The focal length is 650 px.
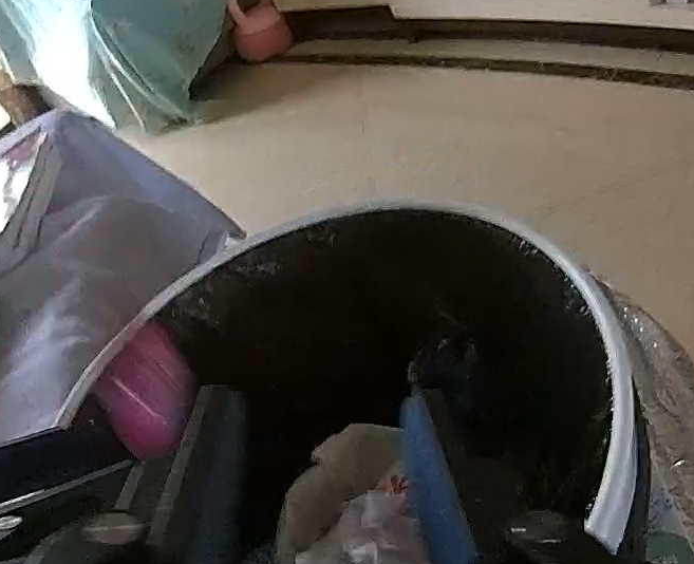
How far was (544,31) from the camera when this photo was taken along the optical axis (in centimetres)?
122.3

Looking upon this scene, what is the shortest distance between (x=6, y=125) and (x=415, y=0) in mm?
1603

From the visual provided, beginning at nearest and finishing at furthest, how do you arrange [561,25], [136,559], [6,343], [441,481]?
[136,559] → [441,481] → [6,343] → [561,25]

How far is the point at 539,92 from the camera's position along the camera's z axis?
3.622ft

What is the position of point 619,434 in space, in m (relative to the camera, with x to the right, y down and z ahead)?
(0.062, 0.035, 0.136)

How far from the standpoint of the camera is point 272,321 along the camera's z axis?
0.243 metres

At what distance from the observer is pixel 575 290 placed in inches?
6.69

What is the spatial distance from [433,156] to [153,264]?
83.3 cm

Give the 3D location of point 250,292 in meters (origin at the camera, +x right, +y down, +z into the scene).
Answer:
(-0.035, 0.004, 0.237)

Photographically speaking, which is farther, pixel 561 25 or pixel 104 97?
pixel 104 97

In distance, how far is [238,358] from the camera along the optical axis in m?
0.243

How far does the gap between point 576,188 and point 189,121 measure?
1.041 meters

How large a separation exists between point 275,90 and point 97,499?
1.487m

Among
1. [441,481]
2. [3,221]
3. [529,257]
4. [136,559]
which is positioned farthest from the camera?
[3,221]

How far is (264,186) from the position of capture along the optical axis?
1.244 meters

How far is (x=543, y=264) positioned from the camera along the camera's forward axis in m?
0.180

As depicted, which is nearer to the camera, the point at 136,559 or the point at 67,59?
the point at 136,559

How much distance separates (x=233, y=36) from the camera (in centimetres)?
166.7

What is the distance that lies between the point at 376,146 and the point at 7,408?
0.992 m

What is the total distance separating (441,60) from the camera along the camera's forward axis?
4.278 feet

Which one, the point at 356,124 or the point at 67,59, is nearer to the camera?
the point at 356,124

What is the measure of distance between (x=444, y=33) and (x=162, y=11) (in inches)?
27.54

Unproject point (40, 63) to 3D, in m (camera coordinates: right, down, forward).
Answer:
(-0.941, -0.664, 1.771)
